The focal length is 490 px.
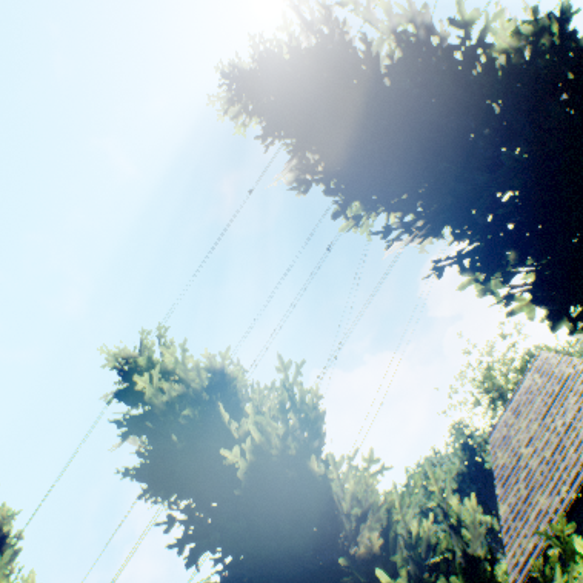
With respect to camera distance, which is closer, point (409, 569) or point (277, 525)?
point (409, 569)

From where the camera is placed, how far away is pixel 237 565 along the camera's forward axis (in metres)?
5.94

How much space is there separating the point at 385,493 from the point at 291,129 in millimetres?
5622

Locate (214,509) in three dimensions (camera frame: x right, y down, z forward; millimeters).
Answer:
(-979, 2663, 6218)

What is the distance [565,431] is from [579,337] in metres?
20.6

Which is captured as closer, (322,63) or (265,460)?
(265,460)

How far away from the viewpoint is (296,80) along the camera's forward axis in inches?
297

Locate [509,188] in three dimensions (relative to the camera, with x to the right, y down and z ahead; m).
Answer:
(2.41, -1.18, 5.71)

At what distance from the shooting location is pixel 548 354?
28.6 metres

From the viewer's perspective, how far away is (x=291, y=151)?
7.84 m

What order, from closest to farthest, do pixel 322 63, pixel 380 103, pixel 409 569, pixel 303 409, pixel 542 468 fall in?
pixel 409 569 < pixel 380 103 < pixel 303 409 < pixel 322 63 < pixel 542 468

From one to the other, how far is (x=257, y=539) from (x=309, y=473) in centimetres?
97

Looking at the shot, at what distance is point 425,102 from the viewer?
21.3ft

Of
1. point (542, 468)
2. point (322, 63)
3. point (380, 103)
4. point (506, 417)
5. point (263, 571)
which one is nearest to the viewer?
point (263, 571)

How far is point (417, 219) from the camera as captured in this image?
7.58 meters

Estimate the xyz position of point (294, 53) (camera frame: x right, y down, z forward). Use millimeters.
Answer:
(29, -3678, 7335)

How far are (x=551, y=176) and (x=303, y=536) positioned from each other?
4811mm

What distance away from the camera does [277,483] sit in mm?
5989

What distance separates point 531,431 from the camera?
2652 cm

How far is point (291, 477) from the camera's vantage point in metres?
6.07

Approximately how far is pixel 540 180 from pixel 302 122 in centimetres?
383

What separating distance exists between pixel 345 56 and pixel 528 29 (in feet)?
8.47
